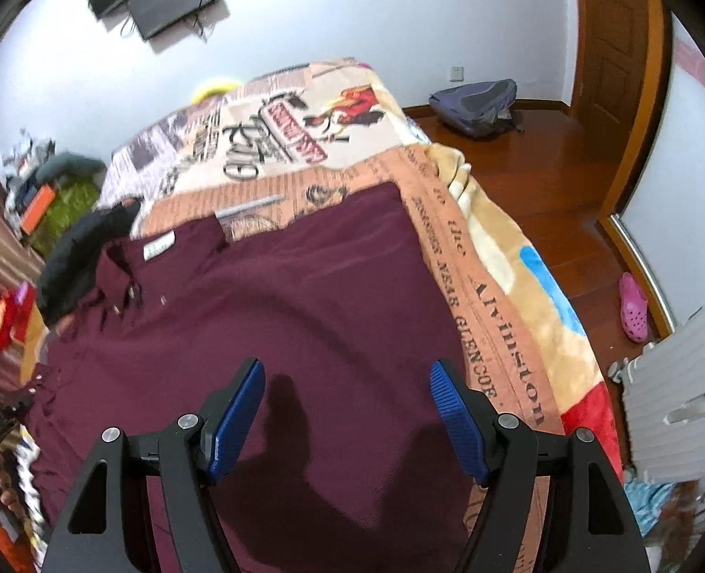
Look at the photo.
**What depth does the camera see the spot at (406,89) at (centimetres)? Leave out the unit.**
126.5

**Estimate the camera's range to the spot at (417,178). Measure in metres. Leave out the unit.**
0.275

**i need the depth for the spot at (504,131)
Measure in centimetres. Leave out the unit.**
120.2

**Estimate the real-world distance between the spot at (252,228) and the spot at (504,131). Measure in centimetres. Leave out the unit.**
147.5

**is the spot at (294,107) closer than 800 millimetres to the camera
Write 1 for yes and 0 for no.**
1

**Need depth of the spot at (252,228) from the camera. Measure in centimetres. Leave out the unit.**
33.9

